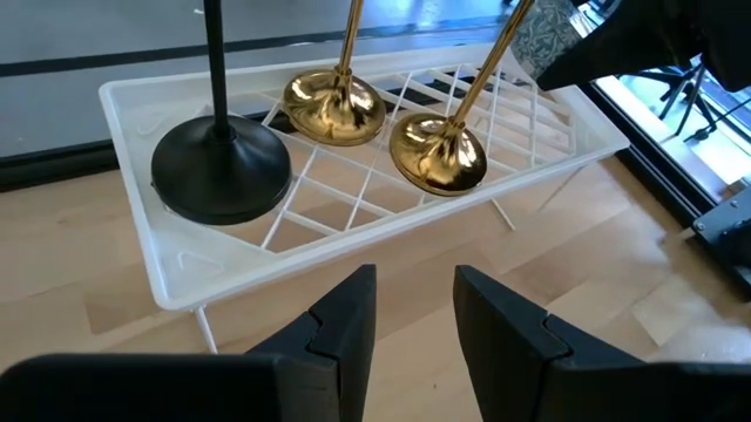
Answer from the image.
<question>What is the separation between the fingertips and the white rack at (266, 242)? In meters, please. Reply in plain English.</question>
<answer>From the end effector fingertips to the white rack at (266, 242) it is 0.107 meters.</answer>
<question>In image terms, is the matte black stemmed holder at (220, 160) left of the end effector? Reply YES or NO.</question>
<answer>YES</answer>
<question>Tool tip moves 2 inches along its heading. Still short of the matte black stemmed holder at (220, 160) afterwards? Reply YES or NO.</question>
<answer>YES</answer>
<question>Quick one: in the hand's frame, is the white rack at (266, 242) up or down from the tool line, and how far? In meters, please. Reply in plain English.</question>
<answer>For the arm to point straight at the white rack at (266, 242), its up/down shift in the end effector's frame is 0.023 meters down.</answer>
